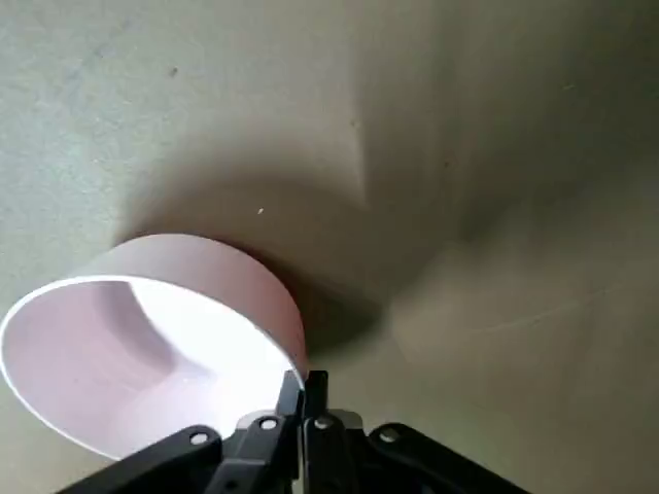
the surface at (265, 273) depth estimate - 0.162 meters
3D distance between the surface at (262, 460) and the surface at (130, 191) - 0.114 meters
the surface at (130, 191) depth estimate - 0.154 meters
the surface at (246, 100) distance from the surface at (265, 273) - 0.067 meters
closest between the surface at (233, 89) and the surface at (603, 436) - the surface at (233, 89)
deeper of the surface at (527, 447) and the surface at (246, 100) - the surface at (527, 447)
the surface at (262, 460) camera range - 0.090 meters
